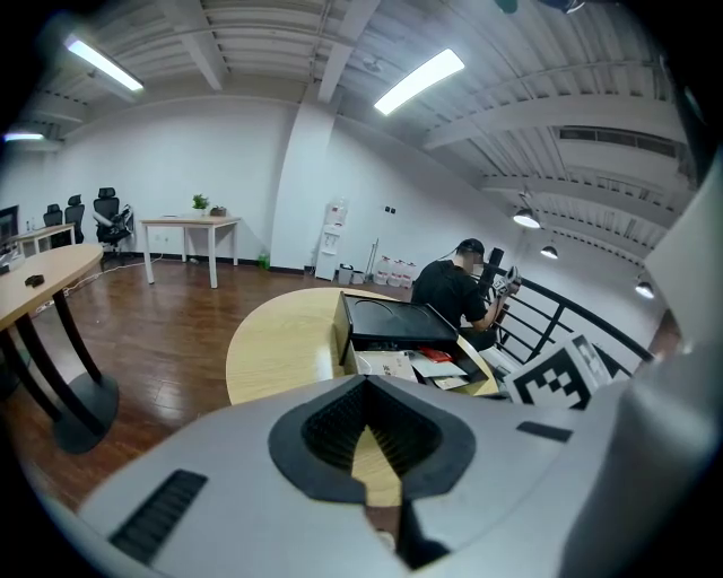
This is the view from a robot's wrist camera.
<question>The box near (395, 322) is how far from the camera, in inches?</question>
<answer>about 13.2 in</answer>
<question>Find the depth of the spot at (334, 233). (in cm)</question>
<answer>about 241.3 cm</answer>
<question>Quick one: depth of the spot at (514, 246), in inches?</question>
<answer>about 174.4 in</answer>
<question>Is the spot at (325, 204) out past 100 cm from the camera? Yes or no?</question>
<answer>yes</answer>
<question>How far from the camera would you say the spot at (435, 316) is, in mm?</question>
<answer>about 410 mm</answer>
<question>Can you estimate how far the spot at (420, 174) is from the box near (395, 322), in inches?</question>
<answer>about 132.1 in</answer>
